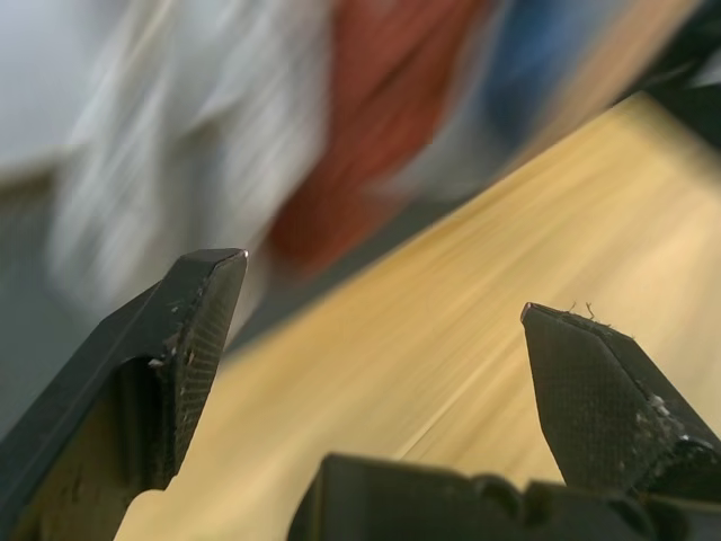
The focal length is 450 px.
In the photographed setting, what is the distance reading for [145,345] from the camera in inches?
2.47

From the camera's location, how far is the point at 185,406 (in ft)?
0.23

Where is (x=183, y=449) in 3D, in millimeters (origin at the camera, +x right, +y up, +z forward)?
(-29, -29, 72)

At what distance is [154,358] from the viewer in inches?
2.40

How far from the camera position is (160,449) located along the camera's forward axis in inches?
2.65

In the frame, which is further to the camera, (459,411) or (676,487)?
(459,411)

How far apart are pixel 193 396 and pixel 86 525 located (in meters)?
0.02

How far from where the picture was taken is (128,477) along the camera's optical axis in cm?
6.4

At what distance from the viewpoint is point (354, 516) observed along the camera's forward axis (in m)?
0.05

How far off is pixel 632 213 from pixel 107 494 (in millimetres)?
481

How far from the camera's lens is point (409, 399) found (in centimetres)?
29.2

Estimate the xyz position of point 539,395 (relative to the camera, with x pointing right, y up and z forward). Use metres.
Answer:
(0.040, -0.028, 0.100)

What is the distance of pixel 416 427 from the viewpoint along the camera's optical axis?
28.2 cm

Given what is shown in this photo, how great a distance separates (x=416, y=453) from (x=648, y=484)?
0.22 meters

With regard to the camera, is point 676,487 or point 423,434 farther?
point 423,434

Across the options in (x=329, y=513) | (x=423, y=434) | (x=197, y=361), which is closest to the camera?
(x=329, y=513)

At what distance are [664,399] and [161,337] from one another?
0.249 feet

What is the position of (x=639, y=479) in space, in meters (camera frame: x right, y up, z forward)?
(0.041, -0.031, 0.065)

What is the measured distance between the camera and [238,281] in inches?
3.80

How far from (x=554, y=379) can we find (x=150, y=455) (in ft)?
0.25

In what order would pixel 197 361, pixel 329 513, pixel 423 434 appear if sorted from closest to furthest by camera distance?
1. pixel 329 513
2. pixel 197 361
3. pixel 423 434
